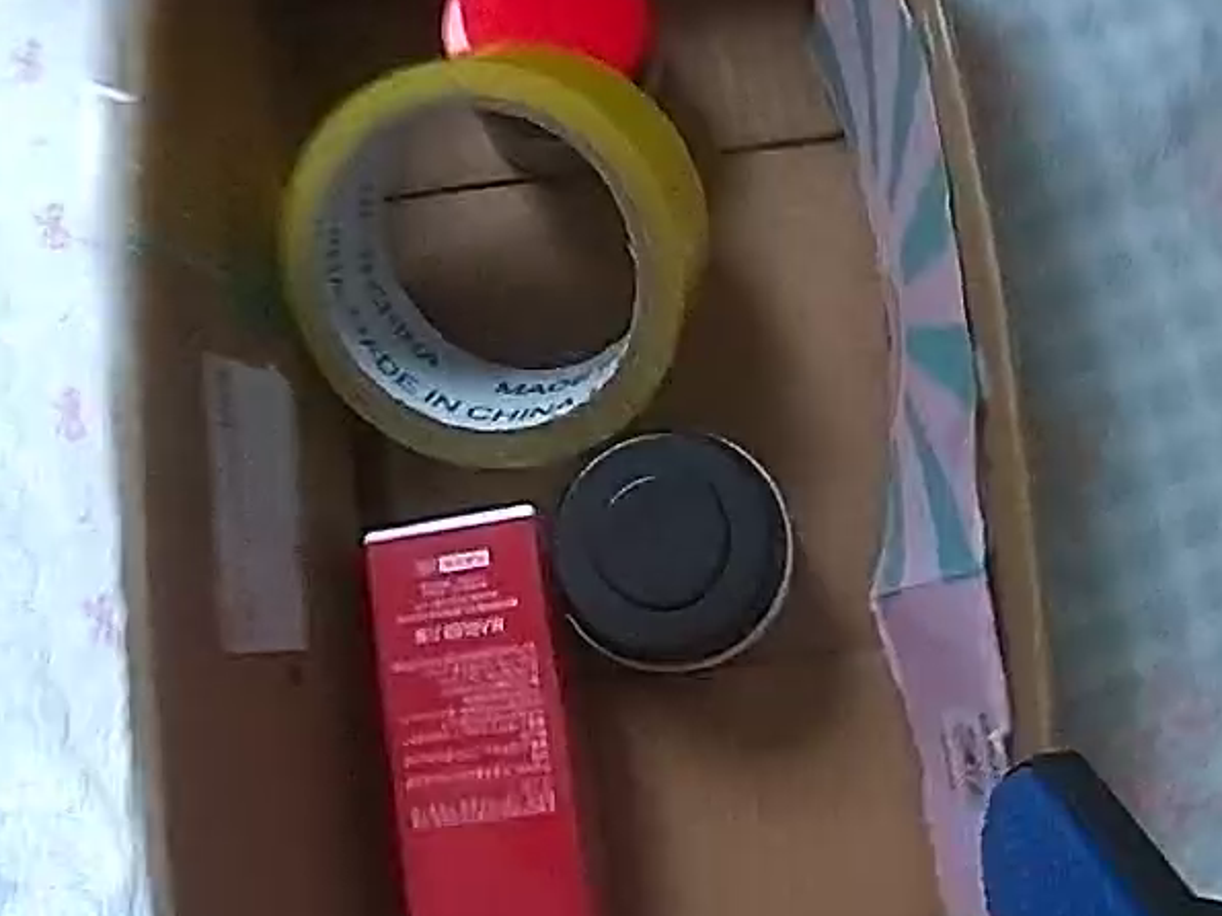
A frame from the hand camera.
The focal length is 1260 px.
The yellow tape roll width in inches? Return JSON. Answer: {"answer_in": 3.8}
